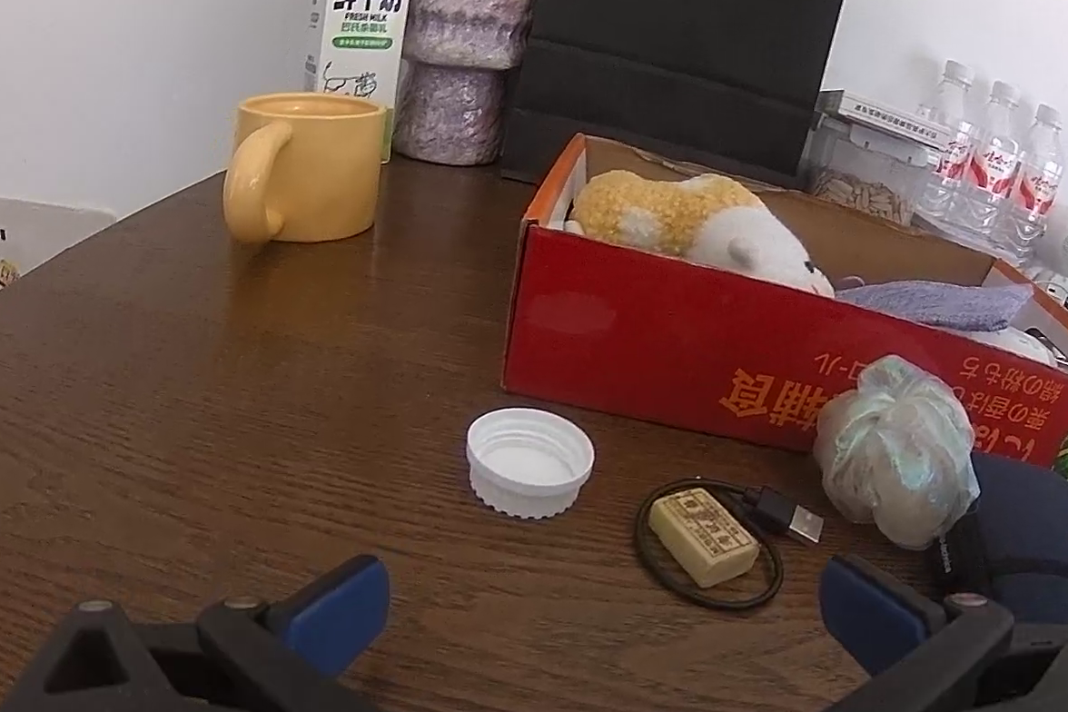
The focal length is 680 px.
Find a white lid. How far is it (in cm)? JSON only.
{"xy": [530, 461], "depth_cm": 21.4}
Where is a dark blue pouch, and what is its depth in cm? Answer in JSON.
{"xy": [1033, 555], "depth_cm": 18.8}
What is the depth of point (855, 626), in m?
0.116
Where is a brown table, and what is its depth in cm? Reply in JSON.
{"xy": [156, 423], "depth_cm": 20.5}
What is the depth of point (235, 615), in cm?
8.4
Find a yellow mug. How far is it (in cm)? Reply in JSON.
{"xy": [306, 178], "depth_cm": 34.4}
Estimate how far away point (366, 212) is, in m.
0.394
